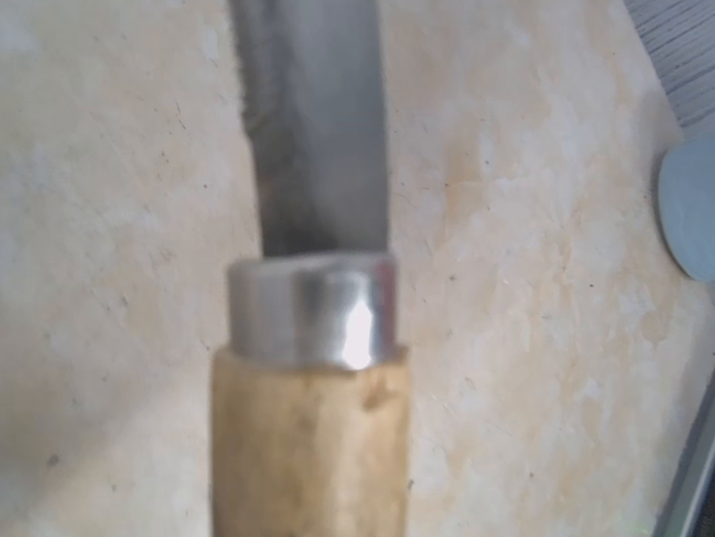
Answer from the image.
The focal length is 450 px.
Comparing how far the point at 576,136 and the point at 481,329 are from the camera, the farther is the point at 576,136.
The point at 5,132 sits 12.9 cm from the camera.
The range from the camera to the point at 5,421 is 11.2 cm.
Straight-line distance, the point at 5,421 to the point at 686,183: 42.2 cm.
